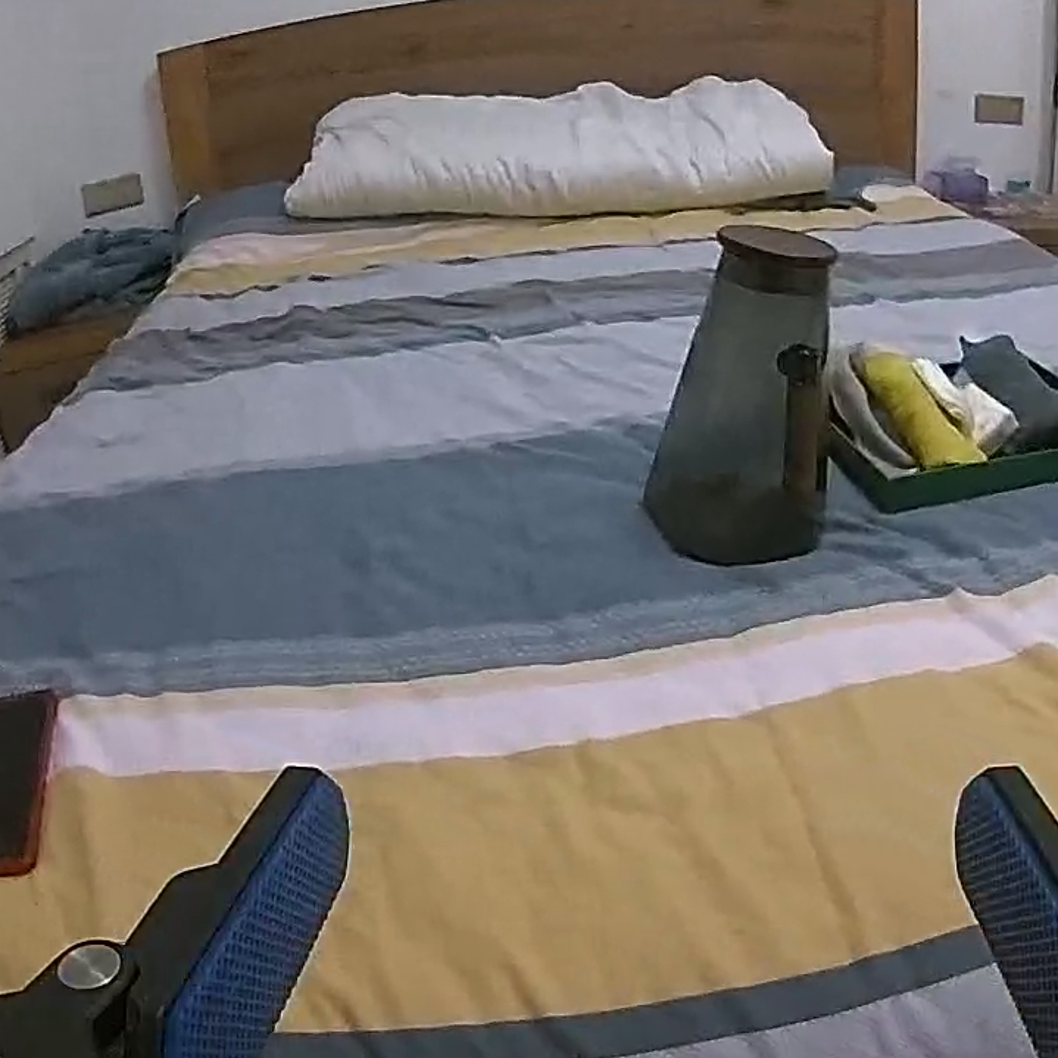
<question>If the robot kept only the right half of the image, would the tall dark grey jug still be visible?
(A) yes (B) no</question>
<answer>(A)</answer>
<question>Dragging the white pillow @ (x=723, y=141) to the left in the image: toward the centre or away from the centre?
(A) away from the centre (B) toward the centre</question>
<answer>(B)</answer>
